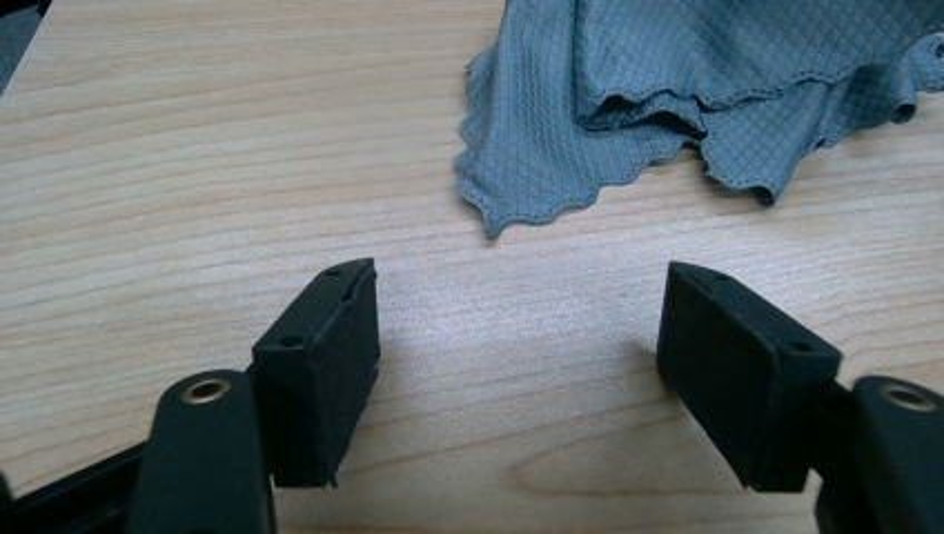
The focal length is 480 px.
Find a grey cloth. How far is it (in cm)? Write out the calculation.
Position in the image: (669, 101)
Edge pixels: (466, 117), (911, 117)
Apparent size = 911 − 466 = 445 px
Real size ≈ 12.6 cm
Depth = focal length × real size ÷ apparent size = 480 × 12.6 ÷ 445 = 13.6 cm
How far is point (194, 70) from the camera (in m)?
0.154
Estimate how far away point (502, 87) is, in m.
0.135
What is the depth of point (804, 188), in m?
0.128
